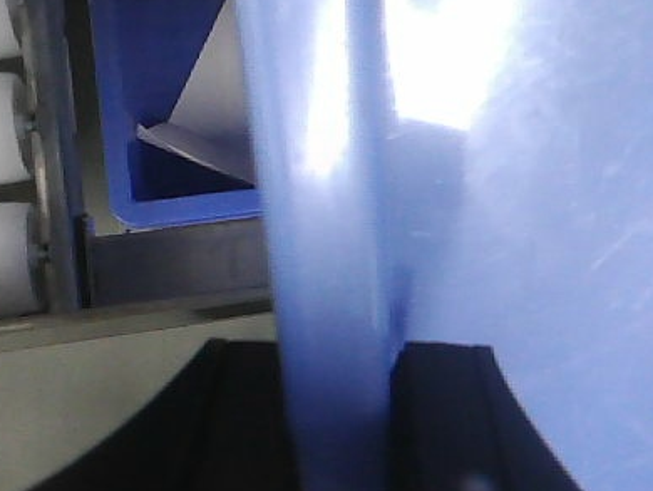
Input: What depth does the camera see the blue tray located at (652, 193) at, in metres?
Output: 0.144 metres
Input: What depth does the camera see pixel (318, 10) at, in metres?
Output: 0.089 metres
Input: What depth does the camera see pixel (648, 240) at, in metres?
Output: 0.146 metres
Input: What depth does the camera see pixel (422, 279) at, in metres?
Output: 0.135 metres
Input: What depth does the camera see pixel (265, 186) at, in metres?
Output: 0.095 metres
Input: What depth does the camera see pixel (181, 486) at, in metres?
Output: 0.078 metres
